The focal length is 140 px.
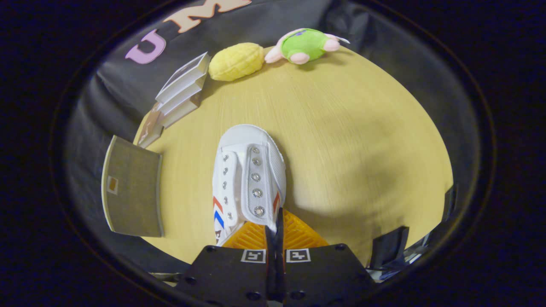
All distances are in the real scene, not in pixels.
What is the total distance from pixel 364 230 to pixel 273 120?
0.249 m

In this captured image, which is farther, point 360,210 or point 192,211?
point 192,211

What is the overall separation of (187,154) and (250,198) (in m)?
0.248

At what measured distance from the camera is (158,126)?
1.147 ft

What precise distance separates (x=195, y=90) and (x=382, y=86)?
46.2 centimetres

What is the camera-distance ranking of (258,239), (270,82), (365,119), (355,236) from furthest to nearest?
1. (270,82)
2. (365,119)
3. (355,236)
4. (258,239)

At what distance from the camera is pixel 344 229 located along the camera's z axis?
147mm

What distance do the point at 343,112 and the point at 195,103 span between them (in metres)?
0.377

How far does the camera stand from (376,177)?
6.25 inches

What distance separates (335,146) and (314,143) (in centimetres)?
3.1

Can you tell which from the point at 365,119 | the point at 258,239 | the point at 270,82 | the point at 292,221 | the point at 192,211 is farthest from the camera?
the point at 270,82

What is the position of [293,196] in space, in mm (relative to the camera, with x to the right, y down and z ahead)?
(23, 59, 184)

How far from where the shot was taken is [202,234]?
0.660 feet

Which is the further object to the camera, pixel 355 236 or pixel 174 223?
pixel 174 223

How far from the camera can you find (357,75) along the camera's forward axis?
8.54 inches

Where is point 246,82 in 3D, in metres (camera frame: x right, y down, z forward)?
(-0.078, -0.229, 0.307)

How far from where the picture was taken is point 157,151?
0.337 metres

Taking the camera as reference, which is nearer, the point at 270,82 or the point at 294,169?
the point at 294,169

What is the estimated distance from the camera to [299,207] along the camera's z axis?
0.579ft

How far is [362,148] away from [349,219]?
118 mm

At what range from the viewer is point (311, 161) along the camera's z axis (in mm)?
195

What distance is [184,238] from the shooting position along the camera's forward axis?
20.9cm

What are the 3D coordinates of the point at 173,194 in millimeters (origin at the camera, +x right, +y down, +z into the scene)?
(-243, 96, 256)
